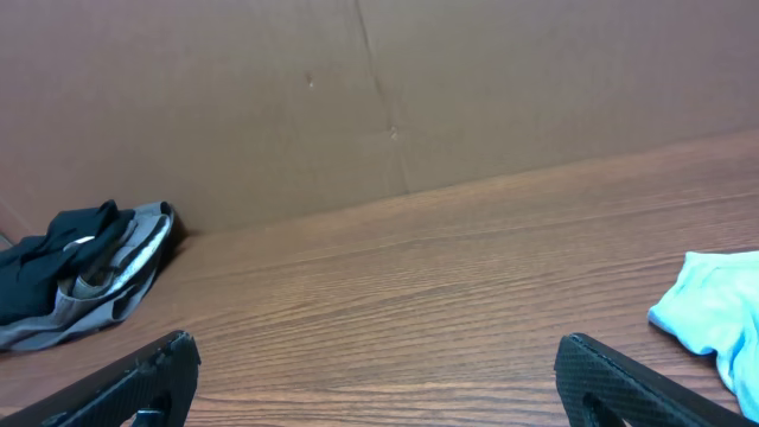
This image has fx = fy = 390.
- On which side, left or right, of the fingers is the fabric at (x=705, y=312)?
= right
- How far does the TCP still need to travel forward to reach the level of the fabric at (x=705, y=312) in millimeters? Leave out the unit.
= 146
